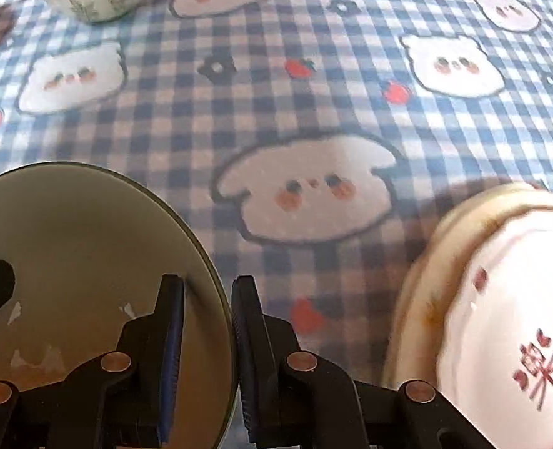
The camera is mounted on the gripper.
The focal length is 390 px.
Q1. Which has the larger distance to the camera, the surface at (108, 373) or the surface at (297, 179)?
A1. the surface at (297, 179)

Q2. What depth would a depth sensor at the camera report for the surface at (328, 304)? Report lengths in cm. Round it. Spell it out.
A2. twenty-two centimetres

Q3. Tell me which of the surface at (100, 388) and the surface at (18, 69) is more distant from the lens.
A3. the surface at (18, 69)

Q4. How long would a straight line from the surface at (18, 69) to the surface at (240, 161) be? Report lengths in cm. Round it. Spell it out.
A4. twenty-four centimetres

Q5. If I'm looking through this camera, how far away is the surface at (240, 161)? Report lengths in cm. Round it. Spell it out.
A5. twenty-five centimetres

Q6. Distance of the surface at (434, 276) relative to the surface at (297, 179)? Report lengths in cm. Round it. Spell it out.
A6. eleven centimetres

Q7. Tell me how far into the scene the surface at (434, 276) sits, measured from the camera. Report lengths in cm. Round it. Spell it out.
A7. eighteen centimetres

